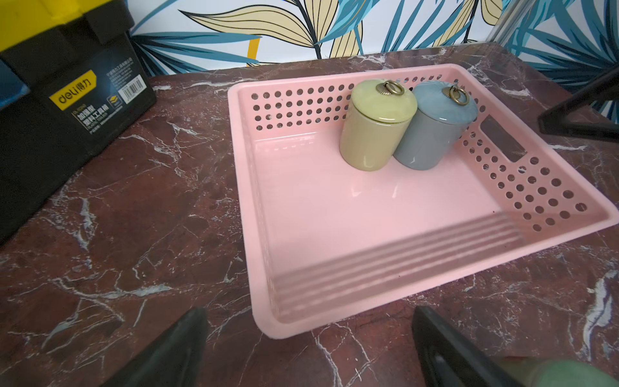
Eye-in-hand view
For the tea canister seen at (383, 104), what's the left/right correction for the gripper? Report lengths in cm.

Approximately 8.4 cm to the right.

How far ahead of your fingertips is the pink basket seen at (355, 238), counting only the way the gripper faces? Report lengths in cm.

Close to 14.5 cm.

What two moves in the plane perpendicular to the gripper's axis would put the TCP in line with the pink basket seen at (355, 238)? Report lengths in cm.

The sideways and vertical offset from the gripper's axis to the pink basket seen at (355, 238) is 5.6 cm to the right and 7.4 cm down.

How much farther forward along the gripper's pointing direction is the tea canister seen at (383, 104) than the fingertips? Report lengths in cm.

19.8 cm more.

